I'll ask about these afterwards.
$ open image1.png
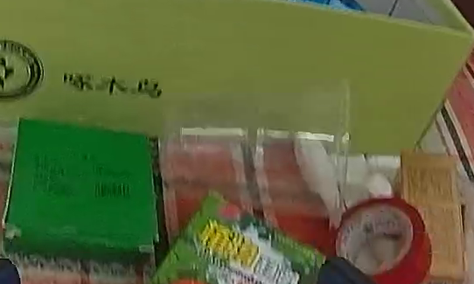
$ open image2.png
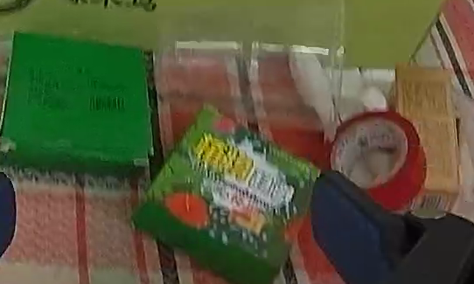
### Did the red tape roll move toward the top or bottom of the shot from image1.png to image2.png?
top

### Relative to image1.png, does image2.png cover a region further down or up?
down

